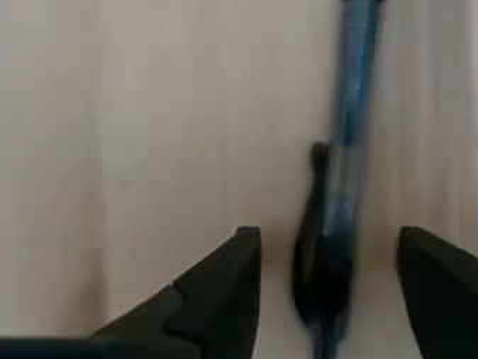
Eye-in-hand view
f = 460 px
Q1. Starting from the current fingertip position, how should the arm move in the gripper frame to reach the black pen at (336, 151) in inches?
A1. 0.0 inches right, 0.9 inches up, 0.1 inches forward

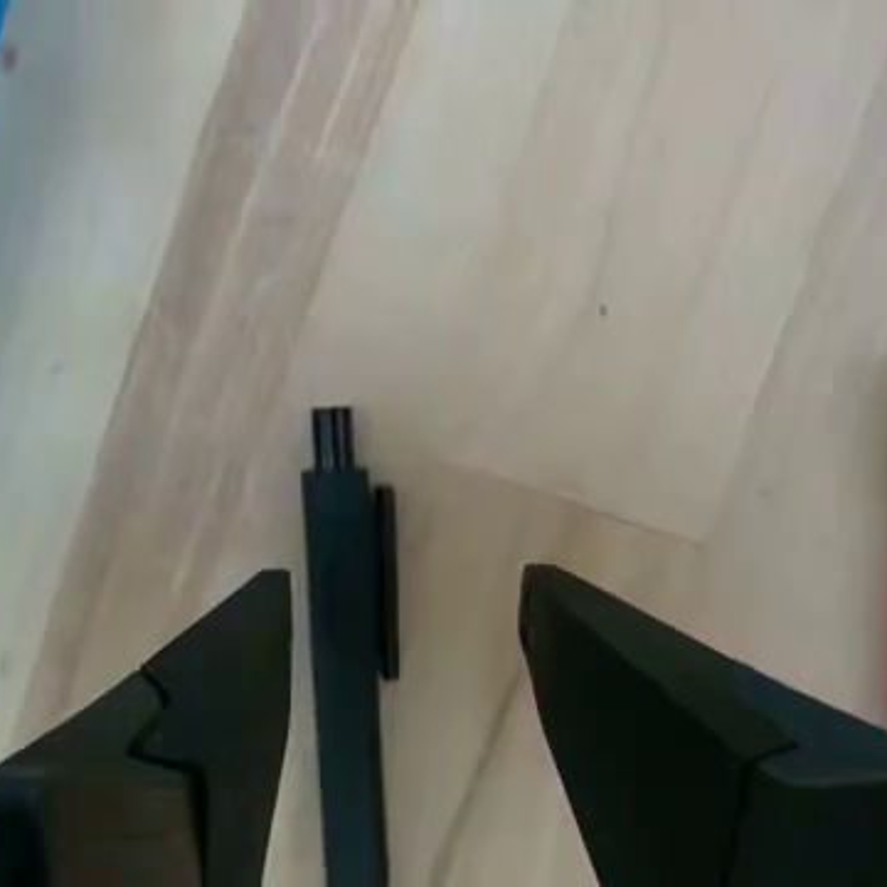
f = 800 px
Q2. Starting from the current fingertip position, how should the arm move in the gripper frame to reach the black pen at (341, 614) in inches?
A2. 0.3 inches left, 0.3 inches down, 0.2 inches forward

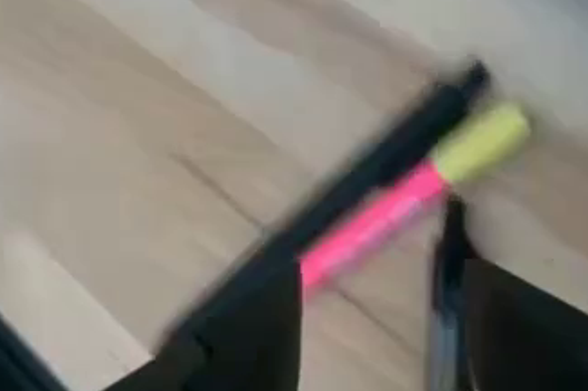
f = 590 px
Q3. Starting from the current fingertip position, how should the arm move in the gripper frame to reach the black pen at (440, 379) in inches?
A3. 0.8 inches right, 2.0 inches down, 1.4 inches forward

